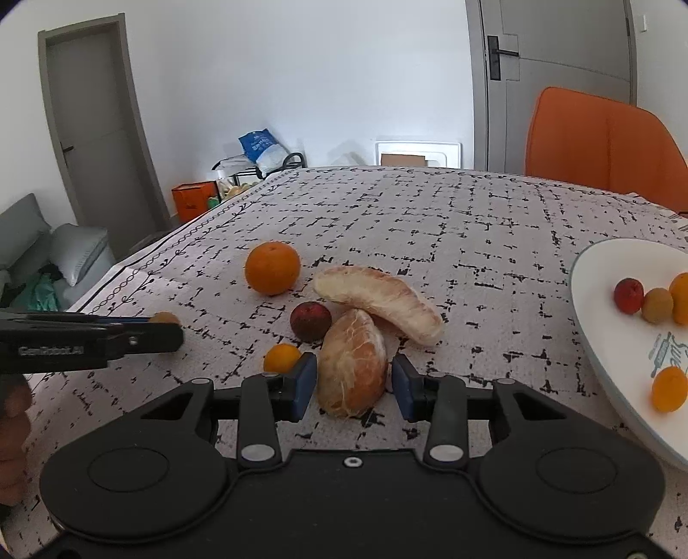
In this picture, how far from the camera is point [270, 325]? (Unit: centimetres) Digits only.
21.3

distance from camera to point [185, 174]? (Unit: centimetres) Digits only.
228.5

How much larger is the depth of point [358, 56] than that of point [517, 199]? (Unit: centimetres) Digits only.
105.5

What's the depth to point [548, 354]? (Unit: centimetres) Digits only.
15.9

